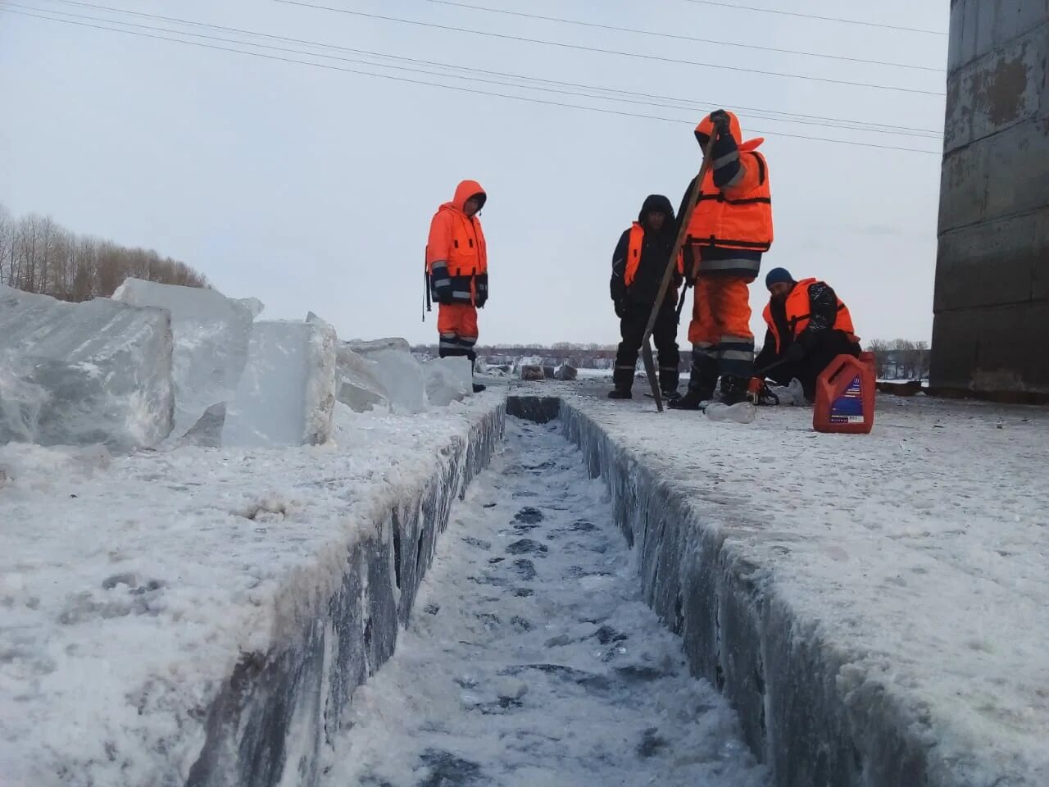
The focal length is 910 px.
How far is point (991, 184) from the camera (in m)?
6.919
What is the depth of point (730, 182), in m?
4.762
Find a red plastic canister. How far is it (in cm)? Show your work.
Pixel: (846, 396)
Edges: (835, 431), (861, 352)
Size in the image = sqrt((861 - 835)**2 + (431 - 352)**2) = 83 px
Real size ~ 37.2 cm
Distance from the camera = focal length * real size / size in the image = 910 * 37.2 / 83 = 407.9 cm
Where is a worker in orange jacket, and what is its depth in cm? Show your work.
Pixel: (725, 258)
Edges: (721, 399), (733, 116)
Size in the image = sqrt((733 - 721)**2 + (399 - 116)**2) = 283 px
Real size ~ 153.2 cm
Distance from the camera = focal length * real size / size in the image = 910 * 153.2 / 283 = 492.6 cm
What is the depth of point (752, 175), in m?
4.799
